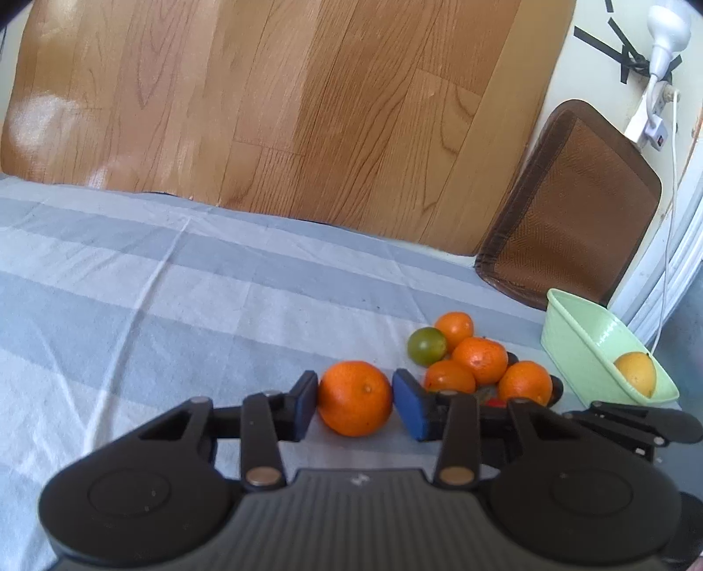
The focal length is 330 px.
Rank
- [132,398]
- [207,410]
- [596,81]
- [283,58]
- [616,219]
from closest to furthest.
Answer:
[207,410] < [132,398] < [283,58] < [596,81] < [616,219]

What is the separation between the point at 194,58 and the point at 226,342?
1.062ft

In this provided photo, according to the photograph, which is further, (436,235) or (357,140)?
(436,235)

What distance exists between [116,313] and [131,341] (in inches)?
1.08

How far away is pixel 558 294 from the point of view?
0.321m

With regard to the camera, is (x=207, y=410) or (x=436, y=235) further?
(x=436, y=235)

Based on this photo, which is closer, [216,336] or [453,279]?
[216,336]

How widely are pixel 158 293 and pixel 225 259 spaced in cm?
7.3

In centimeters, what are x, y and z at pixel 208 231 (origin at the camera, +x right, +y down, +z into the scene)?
(-14.2, -6.6, 28.1)

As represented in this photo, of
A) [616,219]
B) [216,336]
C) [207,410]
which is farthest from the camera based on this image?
[616,219]

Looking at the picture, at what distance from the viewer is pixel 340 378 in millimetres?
146

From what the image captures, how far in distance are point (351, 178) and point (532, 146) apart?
25.3cm

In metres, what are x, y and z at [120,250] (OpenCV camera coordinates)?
(-0.190, -0.041, 0.207)

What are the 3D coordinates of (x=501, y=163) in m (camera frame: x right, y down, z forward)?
(0.188, -0.184, 0.378)

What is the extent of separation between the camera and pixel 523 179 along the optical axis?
0.382 metres

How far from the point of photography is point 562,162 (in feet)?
1.182

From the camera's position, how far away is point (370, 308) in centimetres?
26.2

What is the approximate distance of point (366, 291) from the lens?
0.931 ft

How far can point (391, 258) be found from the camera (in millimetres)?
376

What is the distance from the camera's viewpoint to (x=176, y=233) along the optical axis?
258 mm

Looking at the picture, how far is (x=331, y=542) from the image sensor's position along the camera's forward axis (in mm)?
42

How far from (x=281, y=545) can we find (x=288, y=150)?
374 millimetres

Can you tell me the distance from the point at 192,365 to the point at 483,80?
415 millimetres
